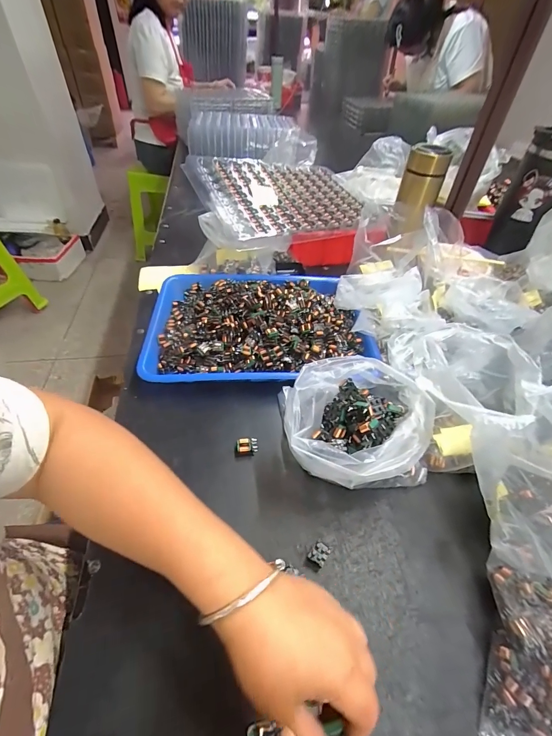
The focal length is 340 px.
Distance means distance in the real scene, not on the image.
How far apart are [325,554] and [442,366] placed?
0.20 metres

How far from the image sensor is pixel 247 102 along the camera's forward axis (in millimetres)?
1207

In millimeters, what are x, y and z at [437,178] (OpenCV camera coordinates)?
(251, -295, 526)

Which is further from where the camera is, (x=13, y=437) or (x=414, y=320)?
(x=414, y=320)

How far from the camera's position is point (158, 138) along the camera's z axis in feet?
5.13

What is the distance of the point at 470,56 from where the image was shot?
1.49m

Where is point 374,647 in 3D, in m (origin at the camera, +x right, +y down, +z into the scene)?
(0.081, 0.231, 0.279)

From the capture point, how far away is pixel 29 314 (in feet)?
5.44

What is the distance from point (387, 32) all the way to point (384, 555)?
6.778ft

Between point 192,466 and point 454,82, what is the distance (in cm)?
206.0

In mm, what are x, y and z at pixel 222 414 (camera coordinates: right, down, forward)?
(-67, 58, 426)

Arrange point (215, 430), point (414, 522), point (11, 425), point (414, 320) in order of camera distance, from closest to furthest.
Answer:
1. point (11, 425)
2. point (414, 522)
3. point (215, 430)
4. point (414, 320)

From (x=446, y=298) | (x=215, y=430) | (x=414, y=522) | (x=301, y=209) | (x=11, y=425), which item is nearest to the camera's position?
(x=11, y=425)

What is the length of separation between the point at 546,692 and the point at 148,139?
2.02 m

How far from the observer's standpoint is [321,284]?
0.60 meters

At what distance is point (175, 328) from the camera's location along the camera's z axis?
497mm

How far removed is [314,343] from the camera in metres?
0.47

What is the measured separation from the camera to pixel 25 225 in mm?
1680

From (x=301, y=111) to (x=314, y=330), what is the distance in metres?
2.36

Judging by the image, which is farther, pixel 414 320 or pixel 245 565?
pixel 414 320

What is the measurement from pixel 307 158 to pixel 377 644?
34.99 inches

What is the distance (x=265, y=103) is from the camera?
52.21 inches

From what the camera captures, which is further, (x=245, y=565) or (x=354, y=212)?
(x=354, y=212)
